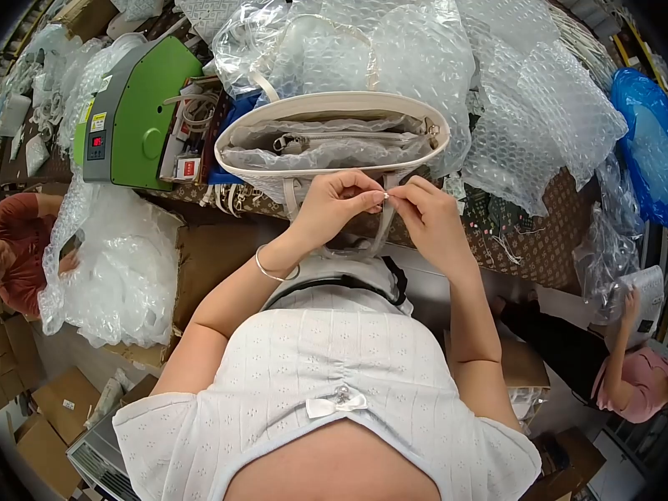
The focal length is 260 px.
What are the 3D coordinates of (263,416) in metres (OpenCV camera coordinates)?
(-0.050, 0.119, 0.152)

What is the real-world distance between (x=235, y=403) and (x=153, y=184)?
590 millimetres

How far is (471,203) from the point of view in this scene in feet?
1.93

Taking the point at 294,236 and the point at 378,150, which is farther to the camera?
the point at 378,150

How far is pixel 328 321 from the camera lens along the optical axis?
0.26 meters

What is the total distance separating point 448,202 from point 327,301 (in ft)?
0.64

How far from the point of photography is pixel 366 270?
0.45 metres

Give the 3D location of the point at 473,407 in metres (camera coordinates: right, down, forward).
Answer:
(0.167, 0.183, 0.229)

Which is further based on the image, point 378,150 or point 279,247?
point 378,150

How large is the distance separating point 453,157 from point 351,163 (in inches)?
9.75

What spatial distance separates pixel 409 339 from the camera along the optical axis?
240 millimetres

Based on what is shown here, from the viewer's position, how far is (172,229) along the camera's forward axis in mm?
790

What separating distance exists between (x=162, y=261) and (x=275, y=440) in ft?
2.29

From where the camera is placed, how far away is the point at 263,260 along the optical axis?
30.4 centimetres

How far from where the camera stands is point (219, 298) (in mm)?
323

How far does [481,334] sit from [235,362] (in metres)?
0.30

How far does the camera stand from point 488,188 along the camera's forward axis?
51.3cm

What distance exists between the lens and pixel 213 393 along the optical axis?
0.571ft

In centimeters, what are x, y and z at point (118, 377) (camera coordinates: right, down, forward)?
(-196.9, 113.4, 150.1)

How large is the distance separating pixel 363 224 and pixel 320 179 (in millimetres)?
318
